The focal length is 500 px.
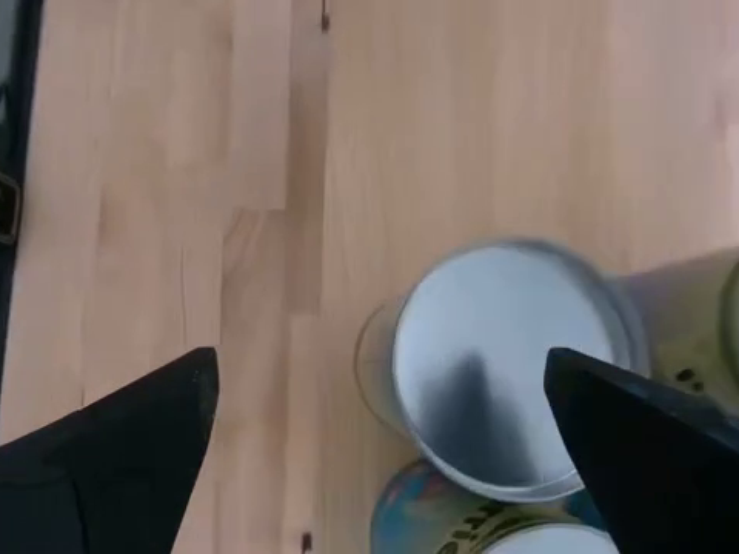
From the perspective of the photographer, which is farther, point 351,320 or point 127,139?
point 127,139

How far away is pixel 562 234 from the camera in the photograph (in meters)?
0.245

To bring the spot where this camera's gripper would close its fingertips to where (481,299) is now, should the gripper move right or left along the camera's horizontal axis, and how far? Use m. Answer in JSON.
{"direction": "right", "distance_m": 0.024}

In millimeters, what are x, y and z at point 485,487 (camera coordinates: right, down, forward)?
(29, 52, 125)

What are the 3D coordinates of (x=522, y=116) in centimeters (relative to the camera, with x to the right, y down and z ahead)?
(7.5, -8.0, 25.2)

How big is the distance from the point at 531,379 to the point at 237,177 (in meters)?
0.303

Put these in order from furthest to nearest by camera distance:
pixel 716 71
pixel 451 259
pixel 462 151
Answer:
pixel 716 71
pixel 462 151
pixel 451 259

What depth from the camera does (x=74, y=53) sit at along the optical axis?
1.238 ft

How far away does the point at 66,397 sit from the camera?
0.336 metres

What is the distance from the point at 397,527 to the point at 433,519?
0.025 meters

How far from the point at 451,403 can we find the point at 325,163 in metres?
0.143

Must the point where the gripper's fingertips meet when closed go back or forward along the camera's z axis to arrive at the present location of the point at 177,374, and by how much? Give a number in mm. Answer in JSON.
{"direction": "back", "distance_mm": 22}

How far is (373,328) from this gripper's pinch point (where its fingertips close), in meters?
0.116

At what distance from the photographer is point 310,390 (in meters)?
0.359

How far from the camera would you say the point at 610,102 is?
0.853ft

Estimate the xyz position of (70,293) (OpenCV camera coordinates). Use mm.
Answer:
(-215, 12, 348)

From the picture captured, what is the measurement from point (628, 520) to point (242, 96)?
1.257 feet

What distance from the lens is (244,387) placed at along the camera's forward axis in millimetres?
353

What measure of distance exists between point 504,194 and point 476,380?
0.138 meters

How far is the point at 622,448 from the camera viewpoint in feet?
0.280

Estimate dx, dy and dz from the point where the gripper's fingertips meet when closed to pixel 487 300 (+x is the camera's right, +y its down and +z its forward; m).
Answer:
(0.026, -0.013, 0.022)

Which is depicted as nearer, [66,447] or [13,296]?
[66,447]

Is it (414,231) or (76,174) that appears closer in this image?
(414,231)

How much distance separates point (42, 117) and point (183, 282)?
0.169m

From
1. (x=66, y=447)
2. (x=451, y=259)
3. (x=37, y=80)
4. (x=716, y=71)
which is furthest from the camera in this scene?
(x=716, y=71)

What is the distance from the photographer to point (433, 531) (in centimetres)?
14.8

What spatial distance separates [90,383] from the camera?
0.339m
